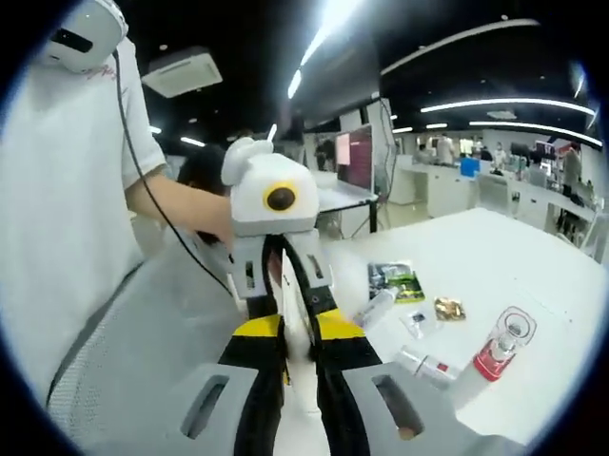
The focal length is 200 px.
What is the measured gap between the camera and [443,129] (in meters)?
3.733

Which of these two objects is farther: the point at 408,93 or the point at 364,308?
the point at 408,93

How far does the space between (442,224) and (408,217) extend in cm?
242.3

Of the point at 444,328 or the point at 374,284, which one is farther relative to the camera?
the point at 374,284

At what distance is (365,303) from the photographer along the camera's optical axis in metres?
0.363

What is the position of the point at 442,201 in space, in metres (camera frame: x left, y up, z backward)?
(-1.937, 0.371, -2.278)

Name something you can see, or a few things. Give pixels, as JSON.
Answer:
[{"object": "tube", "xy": [296, 318]}]

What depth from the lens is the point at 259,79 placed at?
99.66 inches

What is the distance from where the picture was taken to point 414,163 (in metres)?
3.171

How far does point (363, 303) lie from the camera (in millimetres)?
364

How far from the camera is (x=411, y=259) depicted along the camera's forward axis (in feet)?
1.573

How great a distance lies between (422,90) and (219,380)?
16.513 feet

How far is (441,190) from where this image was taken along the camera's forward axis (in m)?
2.254

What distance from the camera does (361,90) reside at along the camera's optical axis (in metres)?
0.452

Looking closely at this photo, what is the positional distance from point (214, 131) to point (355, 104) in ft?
15.063

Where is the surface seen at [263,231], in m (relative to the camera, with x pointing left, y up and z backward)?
(0.033, -0.002, -0.174)

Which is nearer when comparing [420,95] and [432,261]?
[432,261]

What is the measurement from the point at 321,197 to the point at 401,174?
3.015 m
